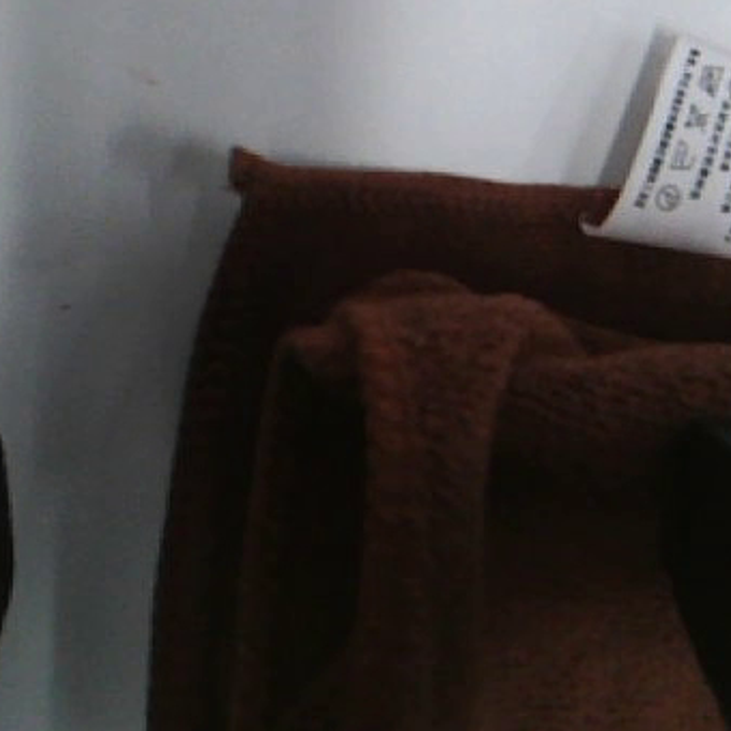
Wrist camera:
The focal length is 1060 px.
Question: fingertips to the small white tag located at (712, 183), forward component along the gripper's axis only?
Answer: Looks like 47 millimetres.

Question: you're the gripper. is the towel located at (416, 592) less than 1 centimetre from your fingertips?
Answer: No.

